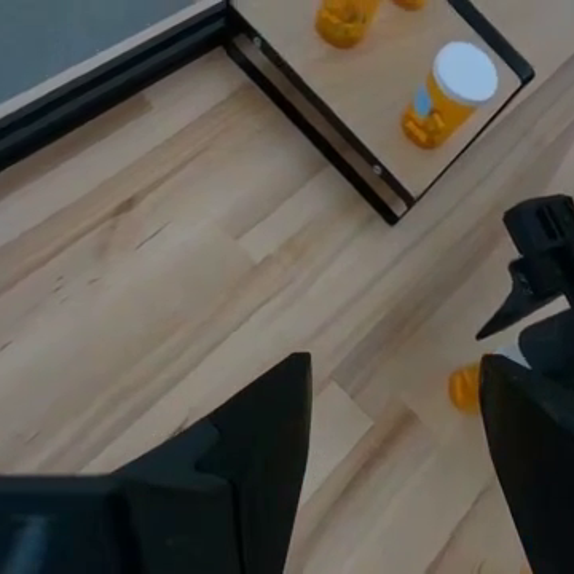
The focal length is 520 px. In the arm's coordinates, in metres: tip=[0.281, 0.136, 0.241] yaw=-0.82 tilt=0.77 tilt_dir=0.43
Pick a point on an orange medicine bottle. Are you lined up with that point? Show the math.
Orange medicine bottle: pixel (461, 82)
Going straight down, the gripper lands at: (258, 457)
Error right in the picture ≈ 0.097 m
Error up in the picture ≈ 0.224 m
Picture right, in the arm's axes = (cos(yaw), sin(yaw)) = (cos(-0.82), sin(-0.82)) = (0.682, -0.731)
Picture up, in the arm's axes = (-sin(yaw), cos(yaw)) = (0.731, 0.682)
Move = error right * picture right + error up * picture up = 0.097 * (0.682, -0.731) + 0.224 * (0.731, 0.682) = (0.230, 0.082) m
Goal = tip + move = (0.281, 0.136) + (0.230, 0.082) = (0.511, 0.218) m
Distance to move = sqrt(0.230^2 + 0.082^2) = 0.244 m
Lined up (within 0.02 m)? 0.244 >= 0.02, so no
